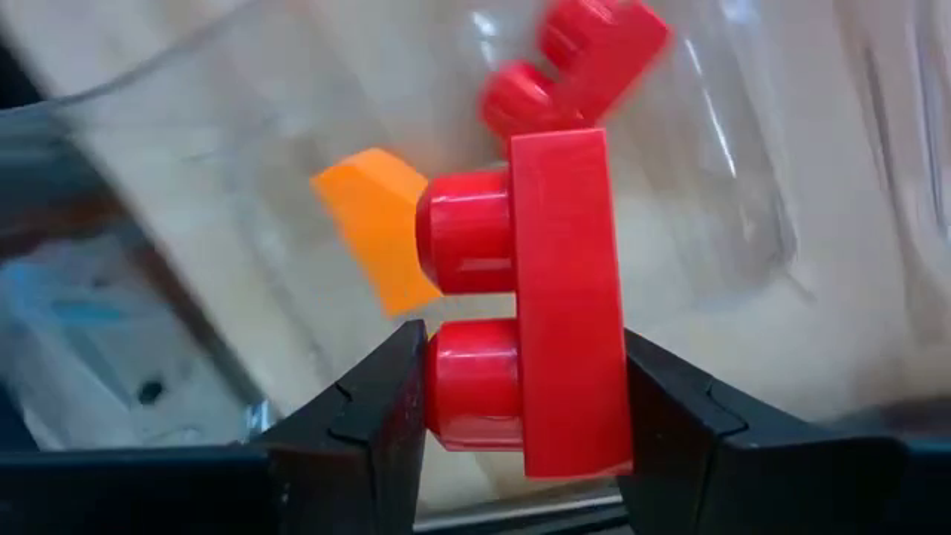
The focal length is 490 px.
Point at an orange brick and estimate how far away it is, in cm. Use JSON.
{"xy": [372, 223], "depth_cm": 18.6}
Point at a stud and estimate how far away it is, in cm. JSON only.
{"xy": [474, 394], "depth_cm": 8.9}
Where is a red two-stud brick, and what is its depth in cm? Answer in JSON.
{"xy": [557, 303], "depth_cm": 8.5}
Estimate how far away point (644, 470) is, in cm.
7.9
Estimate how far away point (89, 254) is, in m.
0.259
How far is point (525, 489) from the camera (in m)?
0.266
